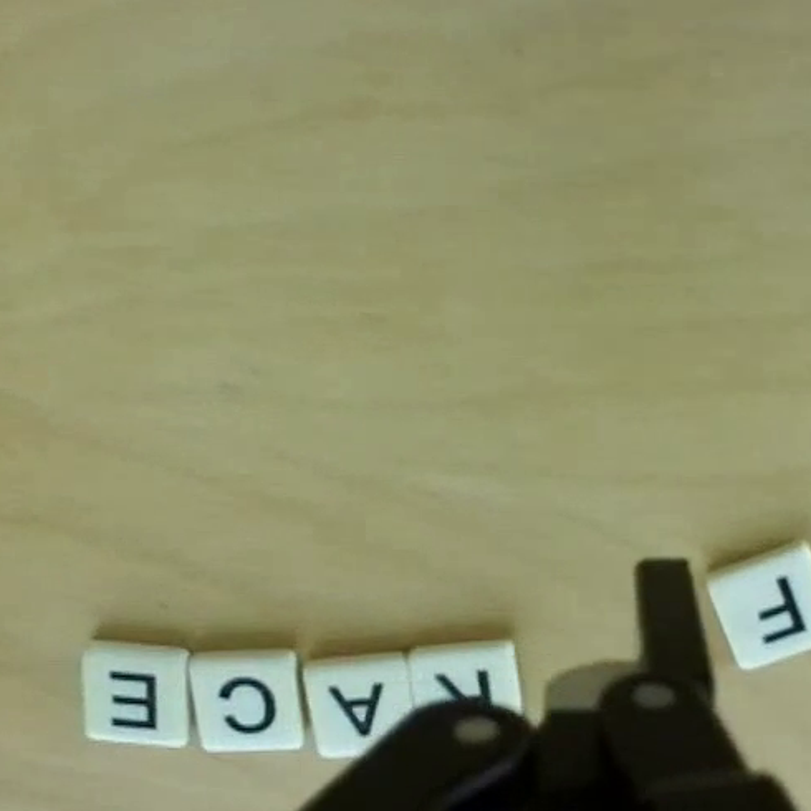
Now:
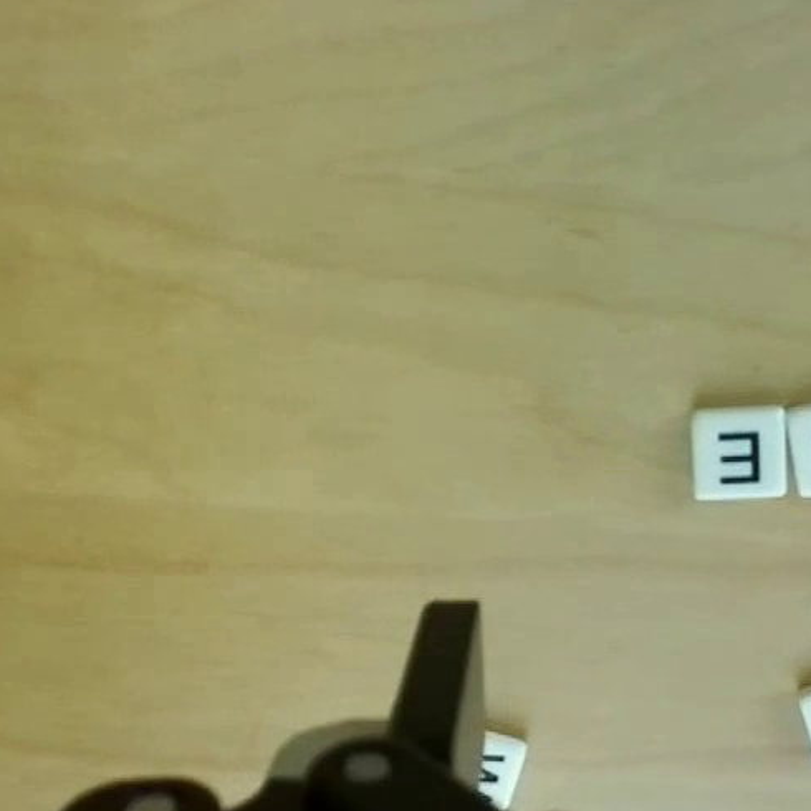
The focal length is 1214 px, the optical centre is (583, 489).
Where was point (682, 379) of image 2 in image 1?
[81, 606]
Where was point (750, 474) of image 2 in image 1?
[145, 718]
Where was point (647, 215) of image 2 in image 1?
[44, 428]
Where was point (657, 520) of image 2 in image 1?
[46, 752]
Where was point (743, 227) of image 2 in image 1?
[150, 456]
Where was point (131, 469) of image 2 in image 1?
out of view
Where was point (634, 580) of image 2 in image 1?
out of view
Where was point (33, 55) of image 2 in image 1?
out of view
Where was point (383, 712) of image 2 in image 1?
out of view
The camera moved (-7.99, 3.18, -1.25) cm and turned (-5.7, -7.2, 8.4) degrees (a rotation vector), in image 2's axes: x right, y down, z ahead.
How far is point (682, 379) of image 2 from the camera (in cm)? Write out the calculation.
Match in image 1: (81, 606)
Lens distortion: small
Corrected for the turn = (81, 606) rotated by (5.7, 7.2, -8.4) degrees = (267, 541)
Disparity in x = 267 - 682 = -415 px
Pixels from centre = 267 - 583 = -316 px
Depth = (focal length * move right - pixels from centre * move ahead) / disparity = (1214 * (-7.99) - (-316) * (-1.25)) / (-415) = (-9699.86 - 395) / (-415) = -10094.86 / (-415) = 24.3 cm
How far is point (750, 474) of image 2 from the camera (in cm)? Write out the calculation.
Match in image 1: (145, 718)
Lens distortion: small
Corrected for the turn = (145, 718) rotated by (5.7, 7.2, -8.4) degrees = (343, 637)
Disparity in x = 343 - 750 = -407 px
Pixels from centre = 343 - 583 = -240 px
Depth = (focal length * move right - pixels from centre * move ahead) / disparity = (1214 * (-7.99) - (-240) * (-1.25)) / (-407) = (-9699.86 - 300) / (-407) = -9999.86 / (-407) = 24.6 cm
